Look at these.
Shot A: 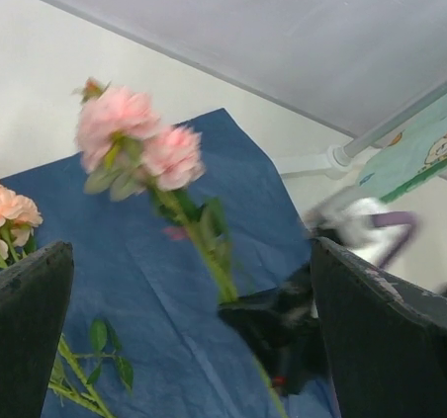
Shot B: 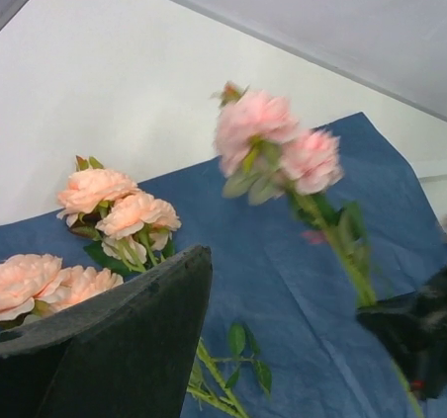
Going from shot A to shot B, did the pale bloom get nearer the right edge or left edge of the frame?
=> right edge
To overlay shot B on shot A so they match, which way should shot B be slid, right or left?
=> left
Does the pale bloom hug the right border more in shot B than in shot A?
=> yes
